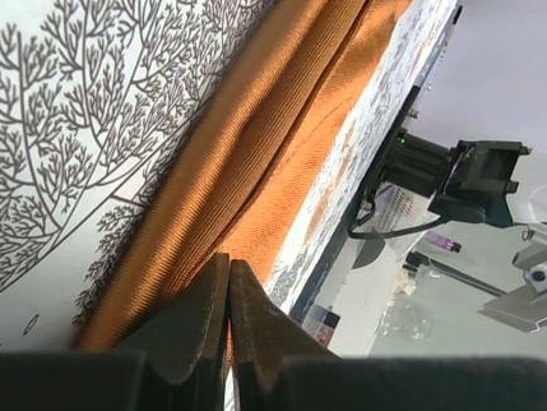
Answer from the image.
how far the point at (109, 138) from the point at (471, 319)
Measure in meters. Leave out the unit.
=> 3.26
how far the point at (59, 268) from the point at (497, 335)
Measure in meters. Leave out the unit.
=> 3.27
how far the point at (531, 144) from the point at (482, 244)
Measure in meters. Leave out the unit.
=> 2.55
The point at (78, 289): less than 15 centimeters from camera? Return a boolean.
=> True
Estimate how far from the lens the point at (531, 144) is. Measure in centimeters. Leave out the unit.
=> 86
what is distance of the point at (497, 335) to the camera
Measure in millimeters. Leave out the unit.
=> 2980
